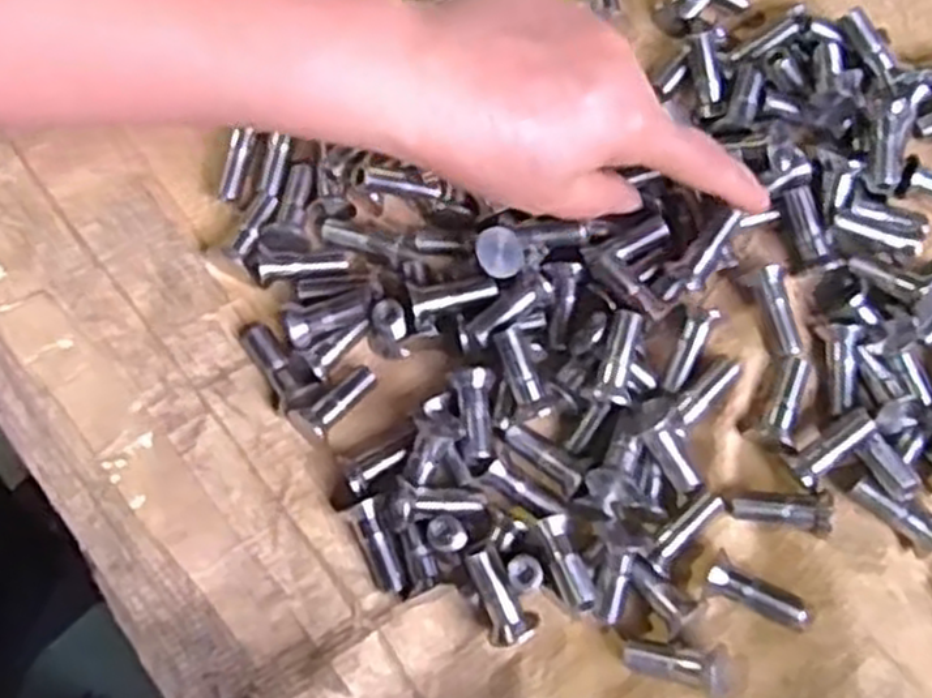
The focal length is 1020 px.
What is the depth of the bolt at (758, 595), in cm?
35.6
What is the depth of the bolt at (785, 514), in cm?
36.8
